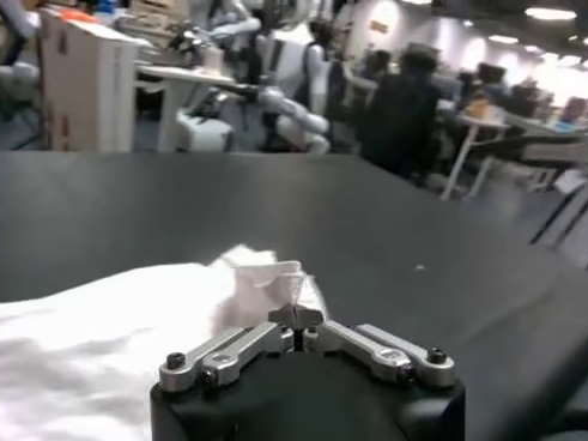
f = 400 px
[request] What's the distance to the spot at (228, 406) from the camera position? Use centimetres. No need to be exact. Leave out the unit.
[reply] 14
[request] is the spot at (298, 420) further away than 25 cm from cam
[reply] No
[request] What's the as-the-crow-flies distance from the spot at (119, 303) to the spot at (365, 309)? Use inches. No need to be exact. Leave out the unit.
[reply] 10
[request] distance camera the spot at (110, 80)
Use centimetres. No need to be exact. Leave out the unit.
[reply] 118
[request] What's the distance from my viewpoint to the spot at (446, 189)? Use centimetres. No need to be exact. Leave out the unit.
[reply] 364
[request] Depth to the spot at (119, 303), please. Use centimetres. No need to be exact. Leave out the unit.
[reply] 28
